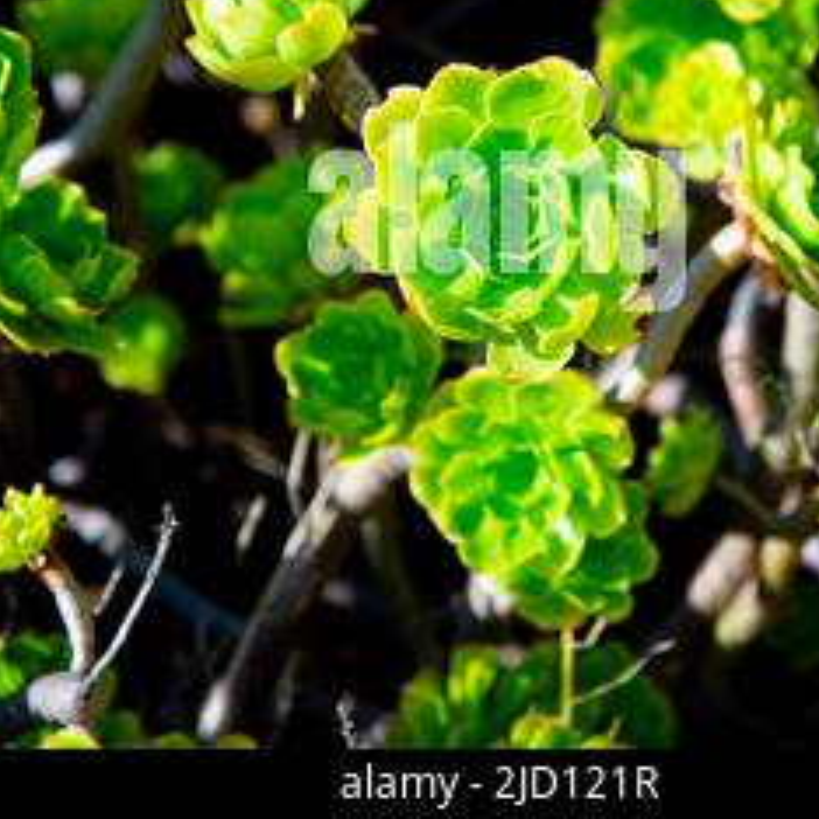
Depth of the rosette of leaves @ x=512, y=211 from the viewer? Approx. 42.2 in
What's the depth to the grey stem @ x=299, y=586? Approx. 52.7 in
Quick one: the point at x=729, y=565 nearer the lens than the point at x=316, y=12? No
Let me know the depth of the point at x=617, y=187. Approx. 42.3 in
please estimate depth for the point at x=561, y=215 Approx. 42.1 in
